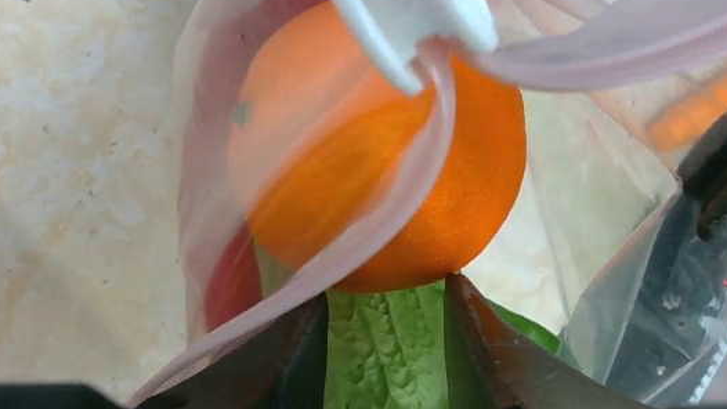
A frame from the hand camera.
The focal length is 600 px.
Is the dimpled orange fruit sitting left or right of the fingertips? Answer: To line up with the dimpled orange fruit, the gripper must shift left.
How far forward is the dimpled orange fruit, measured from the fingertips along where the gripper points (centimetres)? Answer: To be level with the dimpled orange fruit, the gripper must still advance 1.6 cm.
